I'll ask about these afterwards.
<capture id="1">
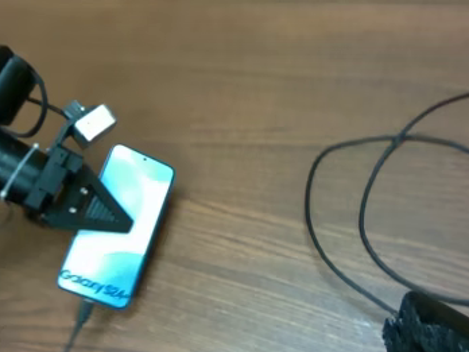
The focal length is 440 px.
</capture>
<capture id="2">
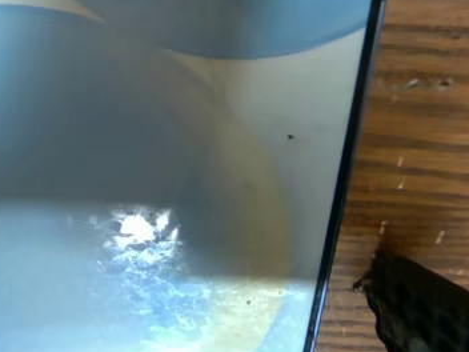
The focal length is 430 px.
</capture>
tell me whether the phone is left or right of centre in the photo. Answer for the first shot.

left

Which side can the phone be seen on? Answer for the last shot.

left

